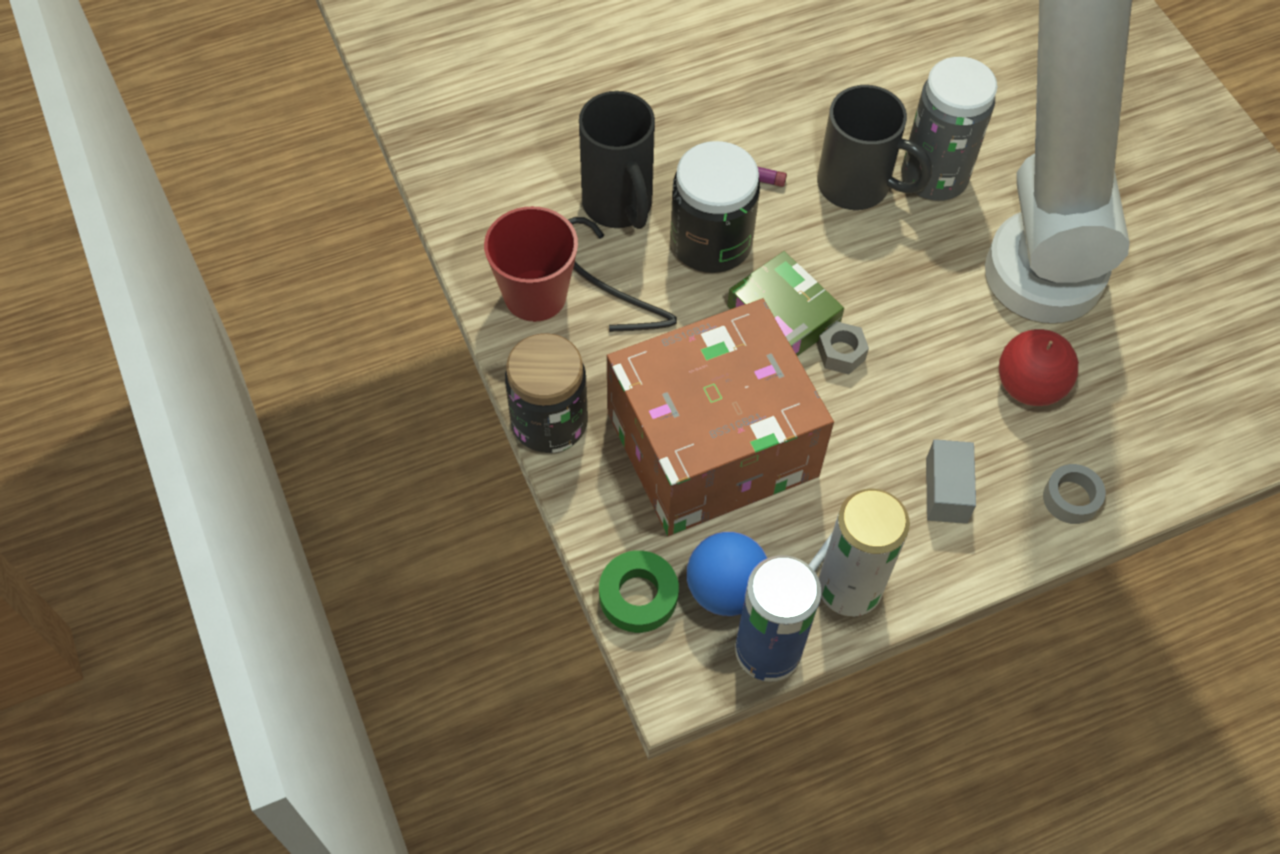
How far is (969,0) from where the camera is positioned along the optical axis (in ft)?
4.894

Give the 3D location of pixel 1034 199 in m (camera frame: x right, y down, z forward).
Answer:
(0.338, -0.195, 1.223)

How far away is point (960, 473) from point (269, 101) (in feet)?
5.704

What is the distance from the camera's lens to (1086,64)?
3.399ft

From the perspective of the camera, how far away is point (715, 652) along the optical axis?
1.143 meters

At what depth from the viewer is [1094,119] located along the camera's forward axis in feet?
3.572

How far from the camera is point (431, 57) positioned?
1.445m

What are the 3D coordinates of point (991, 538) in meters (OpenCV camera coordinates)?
(0.294, 0.093, 1.194)

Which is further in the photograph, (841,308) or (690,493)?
(841,308)

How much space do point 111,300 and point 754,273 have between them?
0.557m

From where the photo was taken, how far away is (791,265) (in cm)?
129.0

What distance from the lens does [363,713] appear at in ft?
6.532

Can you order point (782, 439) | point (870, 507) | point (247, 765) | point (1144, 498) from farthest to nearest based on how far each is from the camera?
point (1144, 498) > point (782, 439) > point (870, 507) > point (247, 765)

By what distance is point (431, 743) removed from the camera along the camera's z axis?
197.2cm

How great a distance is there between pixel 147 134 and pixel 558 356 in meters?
1.606

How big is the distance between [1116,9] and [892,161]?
0.338 metres

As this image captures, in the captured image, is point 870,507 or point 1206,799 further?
point 1206,799
